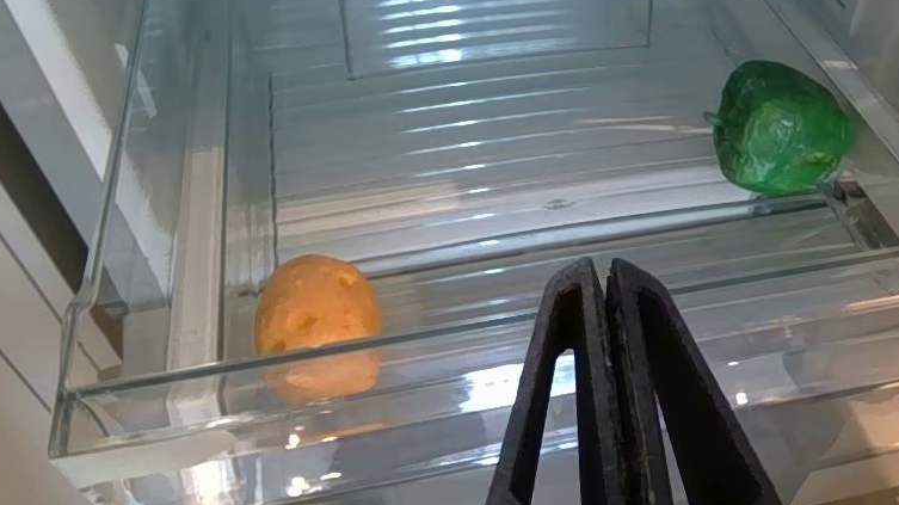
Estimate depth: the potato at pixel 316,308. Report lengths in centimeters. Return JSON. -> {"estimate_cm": 36.2}
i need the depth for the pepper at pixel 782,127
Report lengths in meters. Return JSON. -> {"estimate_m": 0.460}
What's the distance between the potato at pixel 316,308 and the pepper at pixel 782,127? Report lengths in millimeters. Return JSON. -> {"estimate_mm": 289}
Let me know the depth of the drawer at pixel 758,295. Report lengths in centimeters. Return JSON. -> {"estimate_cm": 29.4}
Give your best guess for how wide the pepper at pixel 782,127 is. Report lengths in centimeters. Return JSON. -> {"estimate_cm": 8.7}
